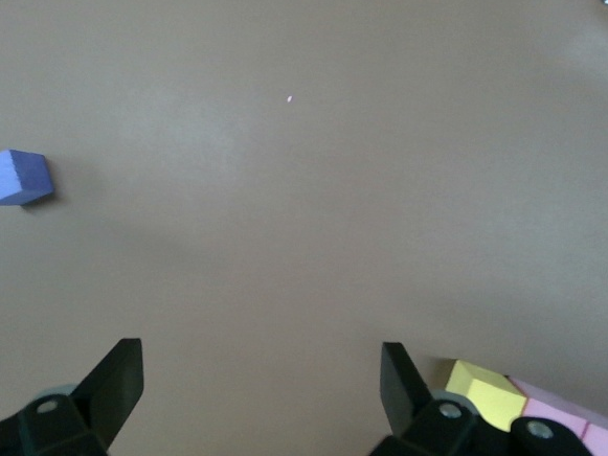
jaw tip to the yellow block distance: 40.4 cm
